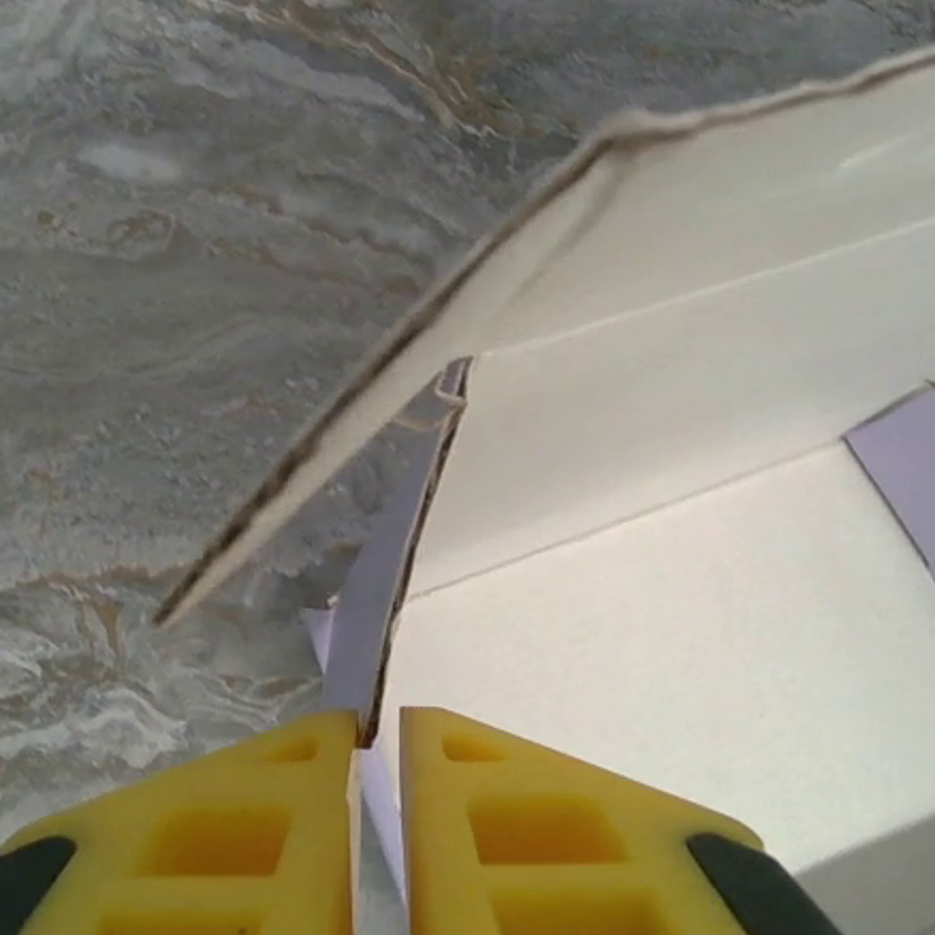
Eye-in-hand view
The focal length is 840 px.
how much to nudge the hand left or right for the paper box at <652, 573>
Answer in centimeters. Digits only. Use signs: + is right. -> 8.6
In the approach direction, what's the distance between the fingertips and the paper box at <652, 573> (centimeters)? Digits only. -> 15.1
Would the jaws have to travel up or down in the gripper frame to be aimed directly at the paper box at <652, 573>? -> down
